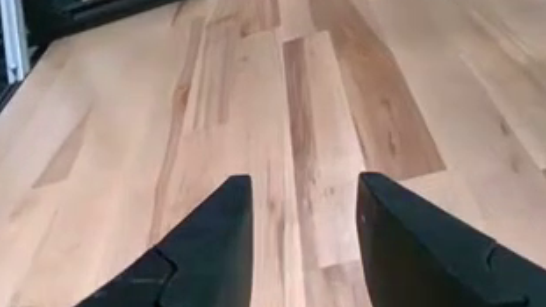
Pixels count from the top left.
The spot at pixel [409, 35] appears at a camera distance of 18.1 inches.
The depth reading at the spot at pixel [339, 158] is 14.3 inches.
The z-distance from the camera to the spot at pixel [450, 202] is 12.1 inches.
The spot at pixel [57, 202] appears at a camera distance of 16.6 inches.
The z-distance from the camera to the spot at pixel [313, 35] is 20.3 inches.
